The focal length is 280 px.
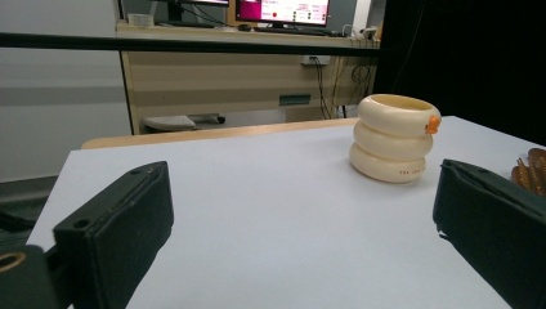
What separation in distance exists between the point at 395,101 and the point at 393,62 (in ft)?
4.036

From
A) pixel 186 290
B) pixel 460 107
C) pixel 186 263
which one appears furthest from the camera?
pixel 460 107

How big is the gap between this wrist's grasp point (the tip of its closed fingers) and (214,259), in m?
0.155

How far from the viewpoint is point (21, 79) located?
44.61 inches

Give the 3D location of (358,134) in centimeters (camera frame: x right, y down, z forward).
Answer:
(11.4, -2.7, 37.6)

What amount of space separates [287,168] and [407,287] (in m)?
0.211

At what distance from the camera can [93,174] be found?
33.7 cm

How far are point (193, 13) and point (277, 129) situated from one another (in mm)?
1526

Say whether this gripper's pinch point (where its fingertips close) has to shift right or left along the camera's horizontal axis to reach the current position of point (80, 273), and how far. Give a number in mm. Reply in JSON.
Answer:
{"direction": "left", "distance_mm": 49}

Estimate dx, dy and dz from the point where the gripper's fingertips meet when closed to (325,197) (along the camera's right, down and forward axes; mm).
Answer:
(51, 43, 217)

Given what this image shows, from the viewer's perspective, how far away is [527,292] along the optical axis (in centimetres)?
6.4

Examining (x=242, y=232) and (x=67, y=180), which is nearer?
(x=242, y=232)

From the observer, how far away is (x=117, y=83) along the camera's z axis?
126.2cm

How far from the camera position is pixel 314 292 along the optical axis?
0.691 ft

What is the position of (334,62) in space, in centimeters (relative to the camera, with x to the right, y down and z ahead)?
(36.2, -55.2, 166.9)

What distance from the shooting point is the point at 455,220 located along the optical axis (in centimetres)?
8.3

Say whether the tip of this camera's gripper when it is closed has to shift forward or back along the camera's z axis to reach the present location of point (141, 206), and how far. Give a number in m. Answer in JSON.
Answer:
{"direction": "back", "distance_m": 0.042}

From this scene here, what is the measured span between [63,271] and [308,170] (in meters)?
0.345

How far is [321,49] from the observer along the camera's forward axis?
1285 millimetres

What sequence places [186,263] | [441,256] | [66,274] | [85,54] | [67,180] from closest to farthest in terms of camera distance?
[66,274] < [186,263] < [441,256] < [67,180] < [85,54]

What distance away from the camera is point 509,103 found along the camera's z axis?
123.0cm

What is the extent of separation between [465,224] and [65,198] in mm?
347

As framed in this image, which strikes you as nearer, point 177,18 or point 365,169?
point 365,169

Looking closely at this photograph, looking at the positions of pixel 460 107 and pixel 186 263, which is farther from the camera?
pixel 460 107

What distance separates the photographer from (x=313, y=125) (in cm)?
60.6

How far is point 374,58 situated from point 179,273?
6.028ft

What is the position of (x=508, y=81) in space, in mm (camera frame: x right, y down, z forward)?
(1031, -321, 1220)
